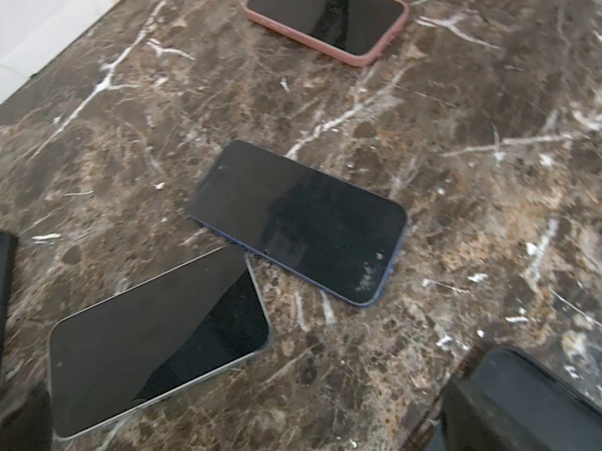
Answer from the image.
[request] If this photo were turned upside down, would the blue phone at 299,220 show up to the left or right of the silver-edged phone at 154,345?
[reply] Left.
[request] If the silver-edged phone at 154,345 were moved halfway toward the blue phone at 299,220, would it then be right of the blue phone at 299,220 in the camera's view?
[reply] No.
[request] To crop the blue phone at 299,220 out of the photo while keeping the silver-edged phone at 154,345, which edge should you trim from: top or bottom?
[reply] Top.
